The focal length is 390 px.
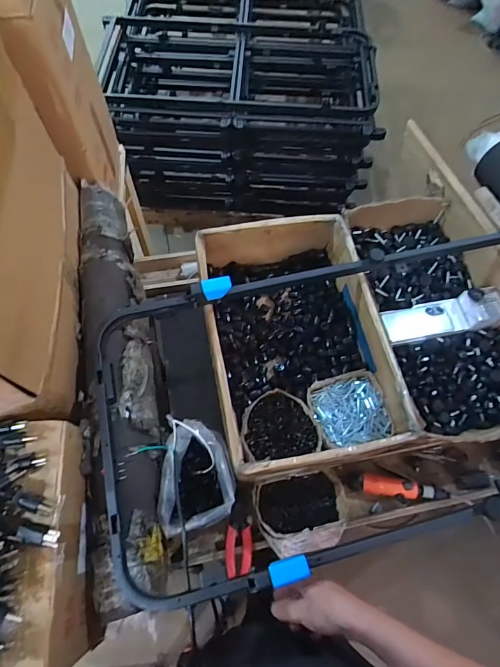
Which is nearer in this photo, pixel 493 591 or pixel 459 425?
pixel 459 425

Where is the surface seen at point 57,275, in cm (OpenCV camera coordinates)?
(-33.7, -10.2, 68.3)

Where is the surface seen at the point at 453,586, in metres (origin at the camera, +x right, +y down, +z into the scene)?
(0.699, 0.869, 1.338)

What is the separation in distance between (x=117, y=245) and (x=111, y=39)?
1259mm

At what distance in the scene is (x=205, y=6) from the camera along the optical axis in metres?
1.949

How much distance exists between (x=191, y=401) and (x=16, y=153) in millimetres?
595

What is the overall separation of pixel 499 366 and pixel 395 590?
3.311ft

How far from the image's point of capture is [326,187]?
1768mm

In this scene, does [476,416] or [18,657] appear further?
[476,416]

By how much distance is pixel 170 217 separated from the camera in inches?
75.54

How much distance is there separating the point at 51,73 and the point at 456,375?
1045 mm

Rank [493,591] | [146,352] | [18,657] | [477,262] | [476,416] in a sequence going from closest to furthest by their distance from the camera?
[18,657], [146,352], [476,416], [477,262], [493,591]

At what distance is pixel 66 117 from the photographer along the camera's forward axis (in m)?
0.785

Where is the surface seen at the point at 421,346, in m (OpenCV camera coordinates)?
(0.398, 0.030, 0.906)

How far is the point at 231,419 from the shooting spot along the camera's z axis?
0.690 metres

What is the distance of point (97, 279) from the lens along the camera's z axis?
788 millimetres

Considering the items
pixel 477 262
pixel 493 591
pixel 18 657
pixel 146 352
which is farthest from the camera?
pixel 493 591

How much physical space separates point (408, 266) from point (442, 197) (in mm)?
214

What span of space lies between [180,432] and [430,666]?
0.468 m

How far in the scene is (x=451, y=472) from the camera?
878 mm

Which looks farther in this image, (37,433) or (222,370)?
(222,370)

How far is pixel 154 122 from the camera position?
4.888 ft

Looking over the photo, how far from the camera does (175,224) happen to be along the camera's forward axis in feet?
6.300
